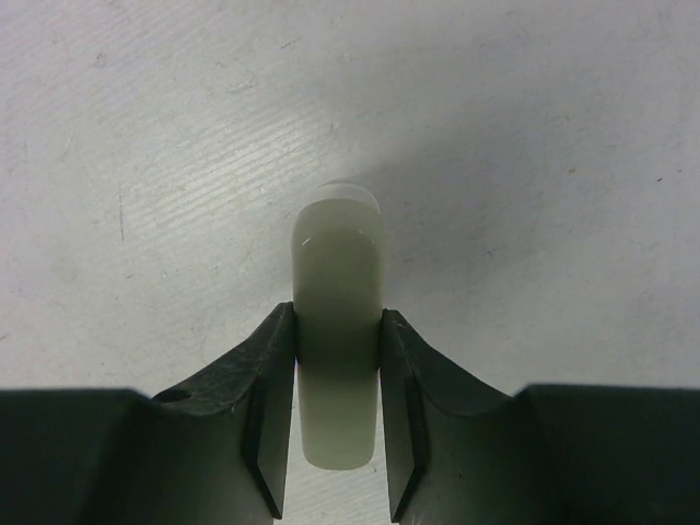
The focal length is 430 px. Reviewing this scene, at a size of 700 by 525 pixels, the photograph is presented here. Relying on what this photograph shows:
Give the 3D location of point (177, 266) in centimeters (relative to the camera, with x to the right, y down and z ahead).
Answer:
(-7.0, 0.2, 17.8)

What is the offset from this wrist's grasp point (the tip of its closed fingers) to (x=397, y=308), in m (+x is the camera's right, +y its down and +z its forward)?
(0.024, 0.001, 0.033)

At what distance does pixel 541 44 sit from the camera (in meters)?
0.152

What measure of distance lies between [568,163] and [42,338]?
23.2 cm

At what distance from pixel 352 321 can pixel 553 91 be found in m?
0.112

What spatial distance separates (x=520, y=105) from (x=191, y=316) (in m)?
0.156

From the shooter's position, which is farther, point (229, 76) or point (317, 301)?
point (229, 76)

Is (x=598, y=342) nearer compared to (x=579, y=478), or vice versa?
(x=579, y=478)

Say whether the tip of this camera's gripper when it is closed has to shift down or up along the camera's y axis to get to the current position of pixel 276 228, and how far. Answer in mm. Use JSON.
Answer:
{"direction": "up", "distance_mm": 32}

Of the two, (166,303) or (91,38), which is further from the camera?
(166,303)

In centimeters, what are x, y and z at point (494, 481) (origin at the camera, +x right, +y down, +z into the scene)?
(1.4, 2.1, 4.1)

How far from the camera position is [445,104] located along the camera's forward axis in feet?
0.519

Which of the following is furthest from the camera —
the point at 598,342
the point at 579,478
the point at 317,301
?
the point at 598,342

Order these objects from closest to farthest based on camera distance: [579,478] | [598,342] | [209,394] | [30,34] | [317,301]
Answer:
1. [579,478]
2. [209,394]
3. [317,301]
4. [30,34]
5. [598,342]

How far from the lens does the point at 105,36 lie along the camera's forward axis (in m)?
0.153

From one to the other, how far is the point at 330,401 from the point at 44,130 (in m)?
0.148

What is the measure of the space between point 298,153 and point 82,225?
0.305ft

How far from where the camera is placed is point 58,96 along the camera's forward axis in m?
0.159

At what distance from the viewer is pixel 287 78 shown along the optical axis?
0.156m

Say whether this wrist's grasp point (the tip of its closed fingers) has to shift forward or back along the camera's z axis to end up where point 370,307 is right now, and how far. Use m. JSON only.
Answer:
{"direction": "back", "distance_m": 0.020}

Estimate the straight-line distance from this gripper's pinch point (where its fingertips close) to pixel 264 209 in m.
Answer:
0.054

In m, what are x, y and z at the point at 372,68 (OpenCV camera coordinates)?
(0.009, -0.070, 0.155)

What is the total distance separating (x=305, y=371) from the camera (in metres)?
0.139

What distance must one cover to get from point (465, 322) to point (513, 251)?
3.6 centimetres

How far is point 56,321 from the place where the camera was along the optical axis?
0.609ft

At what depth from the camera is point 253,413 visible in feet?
0.197

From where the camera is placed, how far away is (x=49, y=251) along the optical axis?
176 mm
